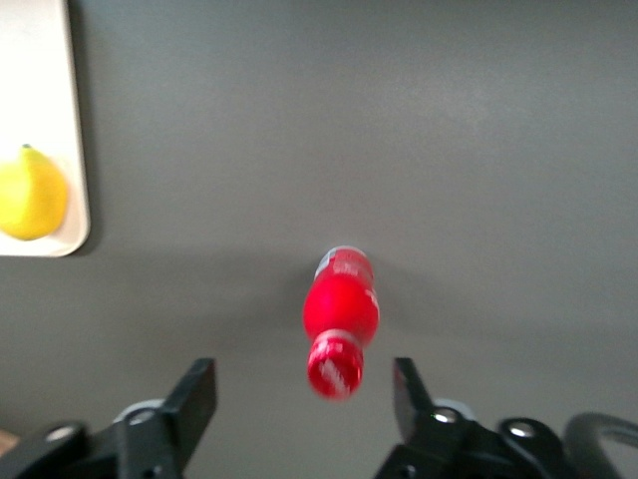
1. Find the depth of the tray at (x=40, y=100). [inches]
13.8 inches
2. What lateral correction lines the TCP up with the tray at (x=40, y=100)? [inches]
9.9 inches left
3. Should the gripper go up or down in the onboard camera view so it's aimed squarely at the tray at (x=40, y=100)?
up
